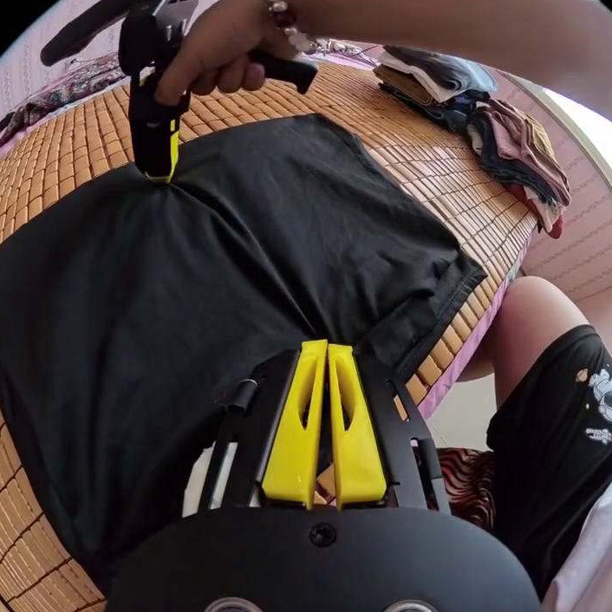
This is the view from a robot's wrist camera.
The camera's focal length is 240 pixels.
farther from viewpoint the point at (x=411, y=235) vs the point at (x=504, y=206): the point at (x=504, y=206)
the point at (x=462, y=168) / the point at (x=518, y=426) distance: 20.7in
the point at (x=518, y=426) camera depth: 7.5in
dist the point at (x=411, y=235) to the point at (x=153, y=292): 10.3in
the point at (x=153, y=292) depth value: 6.6in
distance camera to the point at (x=462, y=168): 17.1in
